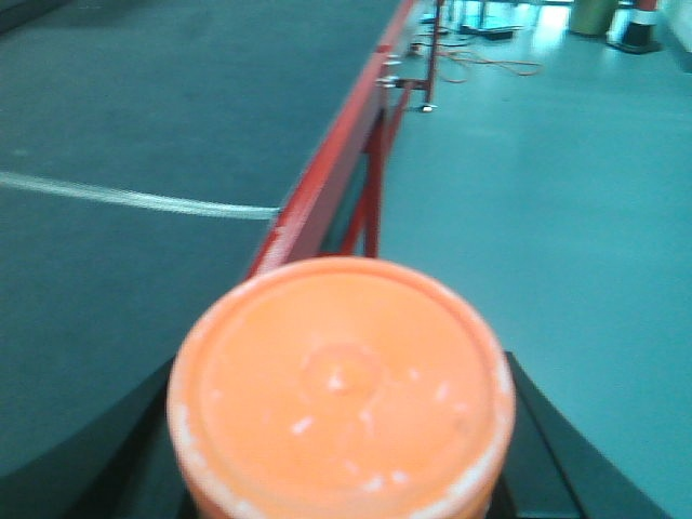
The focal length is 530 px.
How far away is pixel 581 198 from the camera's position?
2019 mm

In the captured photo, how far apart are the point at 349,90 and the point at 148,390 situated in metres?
0.963

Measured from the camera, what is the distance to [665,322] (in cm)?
154.3

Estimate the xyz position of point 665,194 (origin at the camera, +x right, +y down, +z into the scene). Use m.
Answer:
(1.251, -0.157, 2.023)

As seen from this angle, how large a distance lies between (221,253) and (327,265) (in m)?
0.528

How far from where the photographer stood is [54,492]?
72 millimetres

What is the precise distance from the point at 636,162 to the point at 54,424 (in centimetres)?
234.2

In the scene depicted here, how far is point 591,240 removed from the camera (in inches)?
72.09

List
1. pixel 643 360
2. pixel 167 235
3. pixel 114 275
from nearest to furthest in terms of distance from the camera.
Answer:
pixel 114 275 < pixel 167 235 < pixel 643 360

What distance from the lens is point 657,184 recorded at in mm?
2075

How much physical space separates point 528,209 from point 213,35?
128.4cm

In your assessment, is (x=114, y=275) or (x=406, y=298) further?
(x=114, y=275)

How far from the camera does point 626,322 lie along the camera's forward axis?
1.546 m

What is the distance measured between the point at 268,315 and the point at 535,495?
2.02 inches

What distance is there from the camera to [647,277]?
1.688 m

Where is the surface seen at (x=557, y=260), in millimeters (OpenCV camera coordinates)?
(735, 80, 1757)

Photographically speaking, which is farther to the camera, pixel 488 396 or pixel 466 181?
pixel 466 181

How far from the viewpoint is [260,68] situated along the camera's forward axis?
3.607 feet

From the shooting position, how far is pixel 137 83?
1041mm

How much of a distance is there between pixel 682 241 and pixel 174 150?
1.737 meters

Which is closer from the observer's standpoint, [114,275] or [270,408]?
[270,408]

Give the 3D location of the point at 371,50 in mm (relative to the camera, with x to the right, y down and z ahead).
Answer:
(84, -406, 1172)

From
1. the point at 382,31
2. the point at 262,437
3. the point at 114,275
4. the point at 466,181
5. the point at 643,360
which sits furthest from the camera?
the point at 466,181
